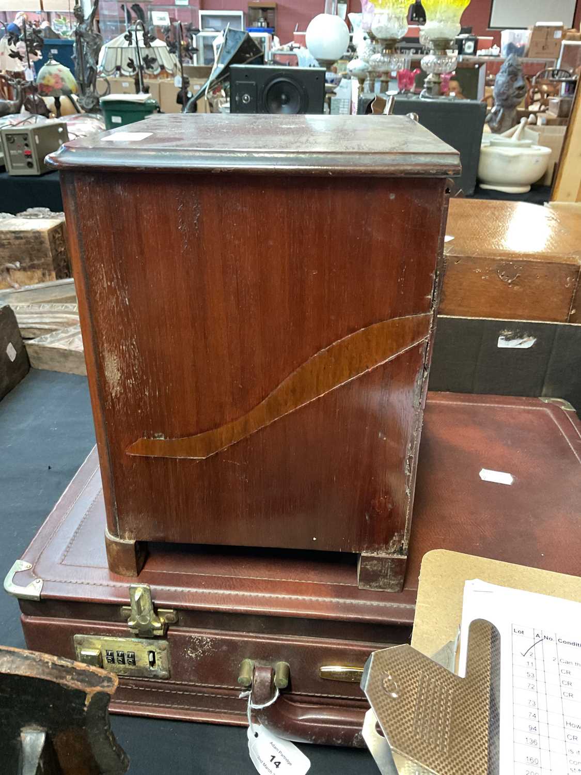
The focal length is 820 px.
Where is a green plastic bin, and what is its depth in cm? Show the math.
Pixel: (126, 110)
Edge pixels: (103, 113), (158, 105)
Apparent size = √((158 − 103)² + (113 − 105)²) = 56 px
Actual size ≈ 21.7 cm
Depth = focal length × actual size / apparent size = 820 × 21.7 / 56 = 317.8 cm
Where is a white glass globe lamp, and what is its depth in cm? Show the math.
Pixel: (327, 38)
Edge pixels: (327, 66), (328, 13)
Apparent size = √((328 − 327)² + (66 − 13)²) = 53 px
Actual size ≈ 17.5 cm
Depth = focal length × actual size / apparent size = 820 × 17.5 / 53 = 270.8 cm
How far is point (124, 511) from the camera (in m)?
1.279
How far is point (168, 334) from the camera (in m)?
1.183
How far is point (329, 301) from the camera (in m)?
1.156
